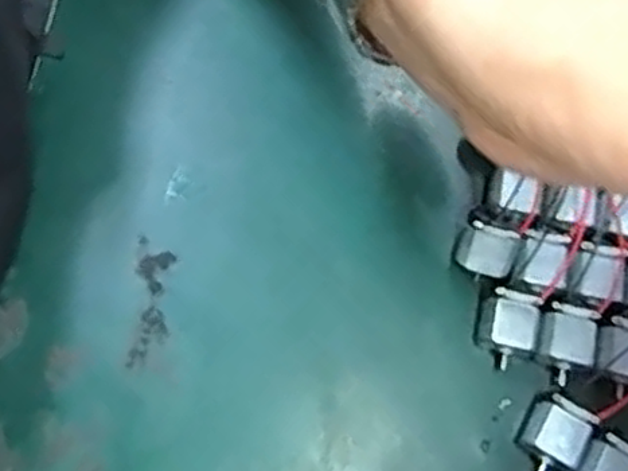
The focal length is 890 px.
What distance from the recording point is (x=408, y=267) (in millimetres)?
339

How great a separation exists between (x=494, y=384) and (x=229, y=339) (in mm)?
95

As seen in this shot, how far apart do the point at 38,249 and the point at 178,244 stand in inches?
2.05

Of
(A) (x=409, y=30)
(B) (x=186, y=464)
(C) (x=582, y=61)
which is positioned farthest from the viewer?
(B) (x=186, y=464)

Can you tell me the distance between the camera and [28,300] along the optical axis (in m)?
0.321

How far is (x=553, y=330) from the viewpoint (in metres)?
0.320

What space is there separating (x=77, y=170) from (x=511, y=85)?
0.192 m

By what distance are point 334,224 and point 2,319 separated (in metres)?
0.127

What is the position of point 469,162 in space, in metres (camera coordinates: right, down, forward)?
(0.060, -0.029, 0.350)

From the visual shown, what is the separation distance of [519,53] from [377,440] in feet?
0.550

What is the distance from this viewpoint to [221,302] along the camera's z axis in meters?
0.327

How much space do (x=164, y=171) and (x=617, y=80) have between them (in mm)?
193

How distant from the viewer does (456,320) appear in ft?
1.097

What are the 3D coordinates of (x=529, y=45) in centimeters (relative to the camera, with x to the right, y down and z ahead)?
(4.7, -4.2, 19.6)

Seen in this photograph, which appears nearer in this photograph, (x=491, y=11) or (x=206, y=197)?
(x=491, y=11)

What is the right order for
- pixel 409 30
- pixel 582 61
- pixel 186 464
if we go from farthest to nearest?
1. pixel 186 464
2. pixel 409 30
3. pixel 582 61

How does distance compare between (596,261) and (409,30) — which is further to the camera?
(596,261)

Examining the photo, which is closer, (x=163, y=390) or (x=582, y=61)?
(x=582, y=61)

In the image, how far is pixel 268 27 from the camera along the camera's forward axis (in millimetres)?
357

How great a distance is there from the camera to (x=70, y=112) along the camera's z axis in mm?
342

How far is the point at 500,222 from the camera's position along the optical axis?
1.051 feet

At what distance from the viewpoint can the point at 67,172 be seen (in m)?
0.335

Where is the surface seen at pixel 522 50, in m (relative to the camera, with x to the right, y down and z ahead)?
(0.046, -0.041, 0.197)
